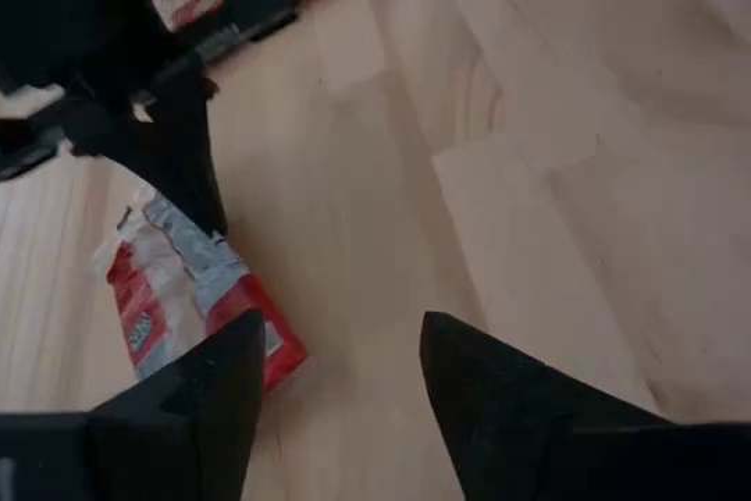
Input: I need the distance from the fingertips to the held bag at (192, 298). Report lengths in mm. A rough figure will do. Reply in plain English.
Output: That's about 151 millimeters.
